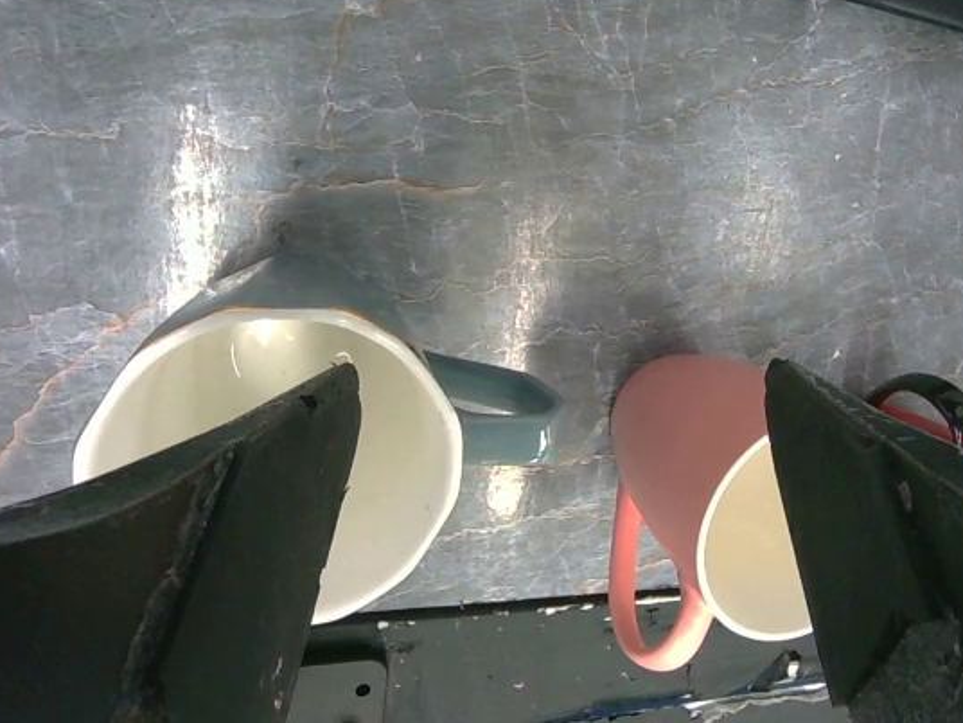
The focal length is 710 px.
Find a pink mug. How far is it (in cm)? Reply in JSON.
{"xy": [689, 416], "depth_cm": 25.2}
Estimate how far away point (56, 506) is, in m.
0.080
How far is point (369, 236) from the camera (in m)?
0.266
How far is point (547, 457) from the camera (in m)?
0.197
